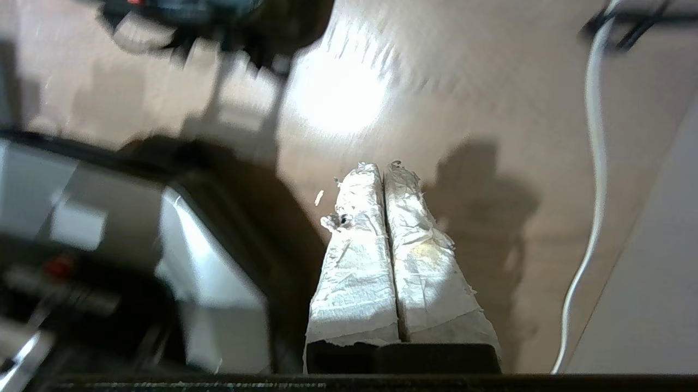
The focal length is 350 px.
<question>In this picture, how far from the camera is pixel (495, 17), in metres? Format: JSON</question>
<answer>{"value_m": 0.489}</answer>
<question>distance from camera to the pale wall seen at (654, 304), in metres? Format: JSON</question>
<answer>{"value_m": 0.464}</answer>
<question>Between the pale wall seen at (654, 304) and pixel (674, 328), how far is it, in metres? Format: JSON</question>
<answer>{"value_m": 0.040}</answer>
